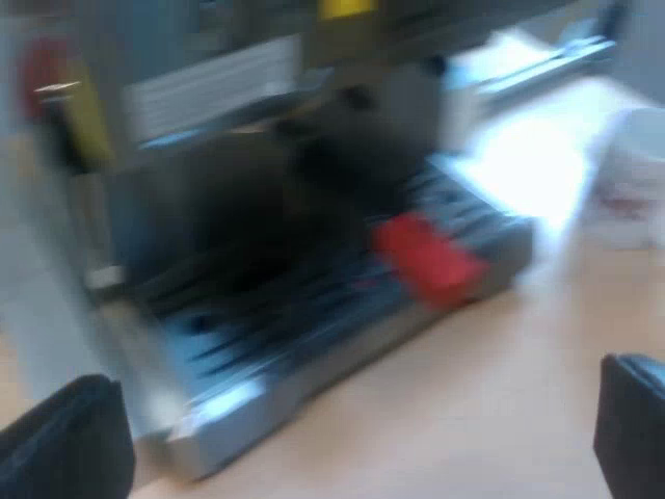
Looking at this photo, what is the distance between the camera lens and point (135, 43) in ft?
0.741

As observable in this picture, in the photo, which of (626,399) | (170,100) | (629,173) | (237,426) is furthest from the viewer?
(629,173)

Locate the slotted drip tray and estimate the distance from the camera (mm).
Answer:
[312,344], 412 mm

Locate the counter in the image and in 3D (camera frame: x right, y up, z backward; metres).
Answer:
[499,395], at (0.112, -0.092, -0.449)

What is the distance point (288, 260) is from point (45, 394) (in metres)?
0.181

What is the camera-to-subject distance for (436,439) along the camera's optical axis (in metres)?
0.424

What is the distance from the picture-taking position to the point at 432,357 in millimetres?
471

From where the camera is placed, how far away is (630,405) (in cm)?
10.4

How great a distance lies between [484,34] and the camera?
351mm

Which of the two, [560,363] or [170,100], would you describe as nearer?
[170,100]

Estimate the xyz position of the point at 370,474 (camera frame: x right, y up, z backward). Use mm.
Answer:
(19, -134, -404)

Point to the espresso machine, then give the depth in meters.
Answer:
(229, 94), 0.265 meters

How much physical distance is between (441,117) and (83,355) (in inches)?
13.79

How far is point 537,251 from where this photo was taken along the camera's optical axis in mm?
520

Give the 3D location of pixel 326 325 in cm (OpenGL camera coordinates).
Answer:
(-1.0, -4.1, -42.1)

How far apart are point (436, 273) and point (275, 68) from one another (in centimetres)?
11.2

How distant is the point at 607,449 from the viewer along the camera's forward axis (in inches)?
4.48

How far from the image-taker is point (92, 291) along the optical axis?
0.423 meters

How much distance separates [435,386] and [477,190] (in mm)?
171
